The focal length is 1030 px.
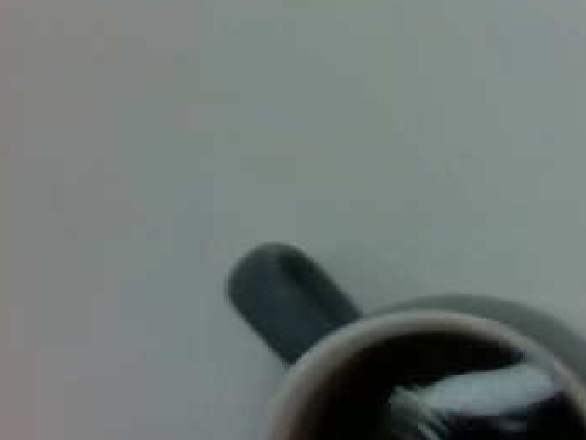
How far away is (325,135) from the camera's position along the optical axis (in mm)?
322

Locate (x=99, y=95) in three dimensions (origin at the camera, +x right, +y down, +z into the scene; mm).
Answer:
(-65, -42, 348)

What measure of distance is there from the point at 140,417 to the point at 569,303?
0.447 ft

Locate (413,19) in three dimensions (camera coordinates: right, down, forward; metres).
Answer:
(0.037, -0.062, 0.320)

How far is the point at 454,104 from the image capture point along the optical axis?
1.023 feet

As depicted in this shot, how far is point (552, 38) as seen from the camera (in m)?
0.306

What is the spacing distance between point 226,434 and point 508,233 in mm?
105

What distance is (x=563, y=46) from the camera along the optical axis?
30.5 cm

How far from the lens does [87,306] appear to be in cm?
33.8

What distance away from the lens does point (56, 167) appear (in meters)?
0.349

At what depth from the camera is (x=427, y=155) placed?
1.022 ft

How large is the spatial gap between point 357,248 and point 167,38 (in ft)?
0.318

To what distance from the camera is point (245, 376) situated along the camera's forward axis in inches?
12.56

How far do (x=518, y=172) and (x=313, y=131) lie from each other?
6.4cm

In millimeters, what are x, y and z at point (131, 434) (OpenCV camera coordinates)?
(-51, 68, 327)

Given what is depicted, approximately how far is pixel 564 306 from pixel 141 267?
0.433ft

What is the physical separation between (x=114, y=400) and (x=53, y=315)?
0.118 ft

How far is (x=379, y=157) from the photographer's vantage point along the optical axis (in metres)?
0.316
